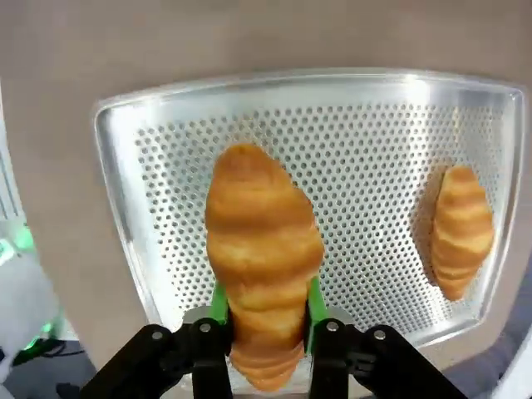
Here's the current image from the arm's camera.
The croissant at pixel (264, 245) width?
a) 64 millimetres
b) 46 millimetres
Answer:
b)
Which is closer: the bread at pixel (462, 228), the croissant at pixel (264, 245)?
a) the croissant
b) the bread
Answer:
a)
